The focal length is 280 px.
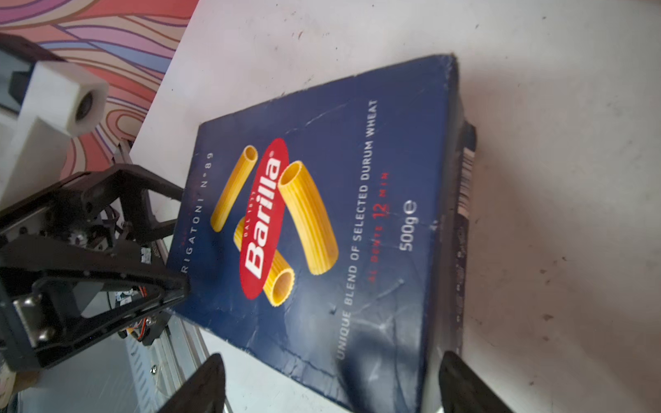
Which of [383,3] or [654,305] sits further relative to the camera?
[383,3]

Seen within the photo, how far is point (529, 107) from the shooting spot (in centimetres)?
15.8

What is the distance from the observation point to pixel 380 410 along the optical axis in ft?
0.32

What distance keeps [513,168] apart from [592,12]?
86 millimetres

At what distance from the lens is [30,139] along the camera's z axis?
146 mm

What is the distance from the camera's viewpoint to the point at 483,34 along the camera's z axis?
0.18 metres

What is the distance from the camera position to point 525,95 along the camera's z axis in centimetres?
16.0

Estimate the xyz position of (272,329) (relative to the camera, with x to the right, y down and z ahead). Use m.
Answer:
(-0.029, 0.057, 0.135)

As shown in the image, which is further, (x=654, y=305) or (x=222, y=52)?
(x=222, y=52)

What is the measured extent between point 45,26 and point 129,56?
0.11m

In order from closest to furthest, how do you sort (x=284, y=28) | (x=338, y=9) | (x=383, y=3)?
(x=383, y=3) < (x=338, y=9) < (x=284, y=28)

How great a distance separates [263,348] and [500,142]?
0.553ft

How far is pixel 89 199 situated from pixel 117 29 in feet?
1.46

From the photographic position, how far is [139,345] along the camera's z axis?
1.126 feet

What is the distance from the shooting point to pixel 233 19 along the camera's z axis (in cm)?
38.1

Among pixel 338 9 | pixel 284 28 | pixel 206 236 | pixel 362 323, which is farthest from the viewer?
pixel 284 28

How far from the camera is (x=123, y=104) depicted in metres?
0.53

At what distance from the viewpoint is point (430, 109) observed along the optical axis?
11.1cm

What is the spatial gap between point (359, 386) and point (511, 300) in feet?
0.31

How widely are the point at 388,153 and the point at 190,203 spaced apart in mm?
165

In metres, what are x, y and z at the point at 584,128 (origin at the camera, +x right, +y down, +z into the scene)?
(0.129, -0.037, 0.142)

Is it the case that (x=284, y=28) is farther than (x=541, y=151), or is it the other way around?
(x=284, y=28)

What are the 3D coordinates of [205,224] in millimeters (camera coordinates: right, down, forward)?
(-88, 12, 194)
